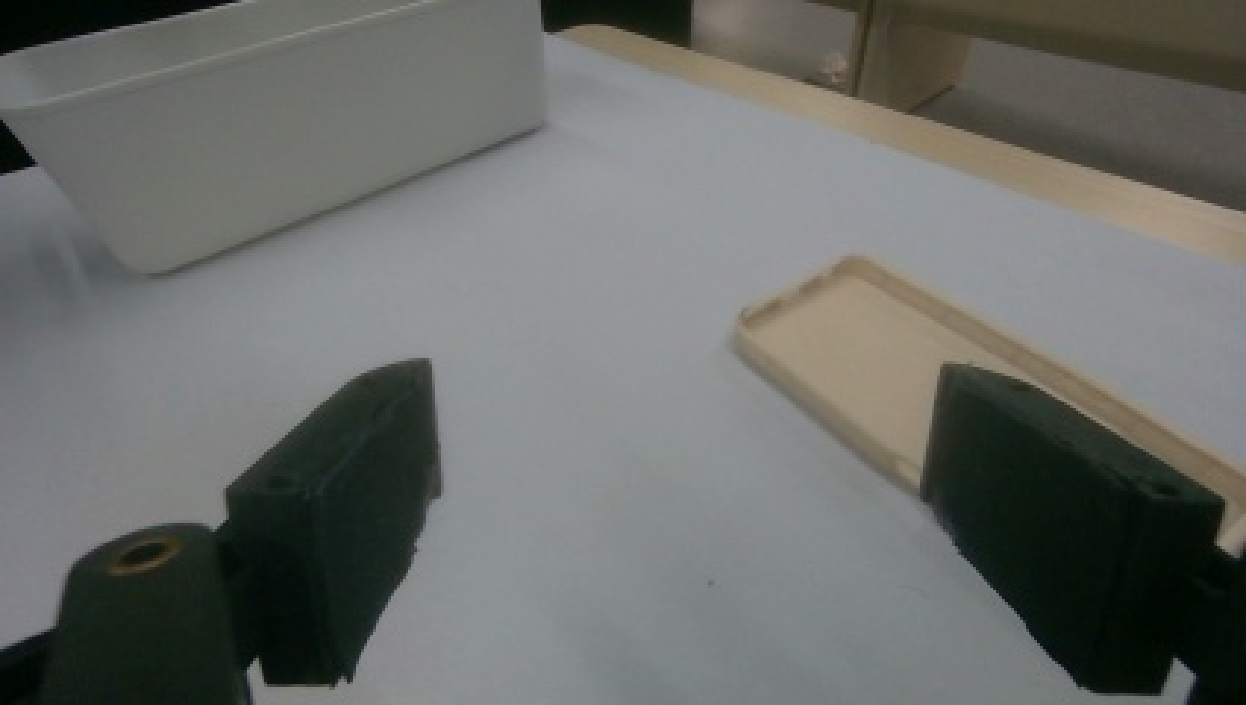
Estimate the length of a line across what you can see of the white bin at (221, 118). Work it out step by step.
Physical size ≈ 25.7 cm
Opposite edges: (49, 170), (543, 61)
Size in pixels = √((543 - 49)² + (170 - 61)²) = 506 px
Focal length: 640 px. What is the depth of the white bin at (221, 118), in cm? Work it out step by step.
Distance = focal length × physical size / size in pixels = 640 × 25.7 / 506 = 32.5 cm
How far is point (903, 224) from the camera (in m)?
0.327
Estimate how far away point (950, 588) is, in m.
0.187
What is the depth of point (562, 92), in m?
0.475
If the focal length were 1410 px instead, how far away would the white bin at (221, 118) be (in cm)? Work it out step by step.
Distance = focal length × physical size / size in pixels = 1410 × 25.7 / 506 = 71.6 cm
